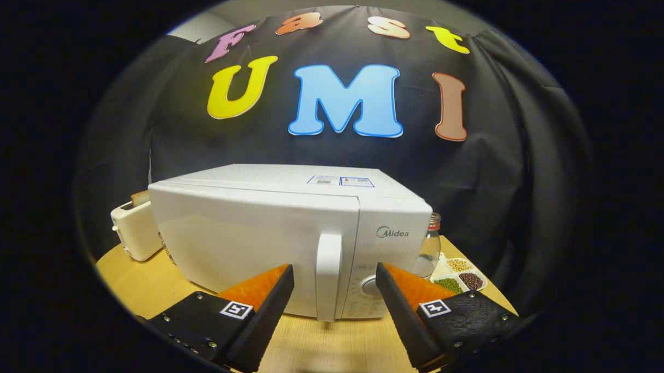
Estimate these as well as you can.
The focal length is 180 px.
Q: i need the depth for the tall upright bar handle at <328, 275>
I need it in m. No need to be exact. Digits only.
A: 0.13
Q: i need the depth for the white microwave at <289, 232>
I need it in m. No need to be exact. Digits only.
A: 0.15
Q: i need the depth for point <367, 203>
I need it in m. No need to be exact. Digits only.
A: 0.14
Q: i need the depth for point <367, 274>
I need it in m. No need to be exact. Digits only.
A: 0.15
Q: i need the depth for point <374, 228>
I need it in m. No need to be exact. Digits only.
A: 0.14
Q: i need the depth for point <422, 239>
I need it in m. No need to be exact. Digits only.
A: 0.14
